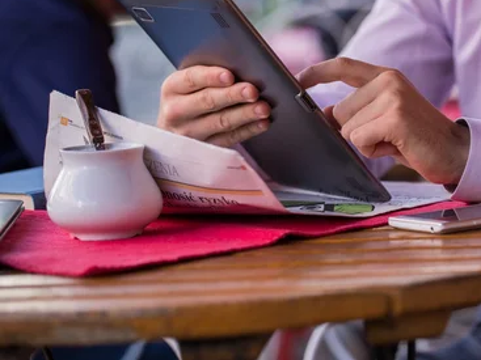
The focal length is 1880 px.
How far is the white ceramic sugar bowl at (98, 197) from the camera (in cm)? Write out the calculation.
Edges: (47, 197), (162, 197)
True span ~ 8.9 cm
Span in the image = 162 - 47 = 115 px
Depth = focal length * true span / span in the image = 1880 * 8.9 / 115 = 145.5 cm
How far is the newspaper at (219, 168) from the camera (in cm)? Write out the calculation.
Edges: (50, 99), (449, 199)
True span ~ 33.0 cm
Span in the image = sqrt((449 - 50)**2 + (199 - 99)**2) = 411 px
Depth = focal length * true span / span in the image = 1880 * 33.0 / 411 = 150.9 cm
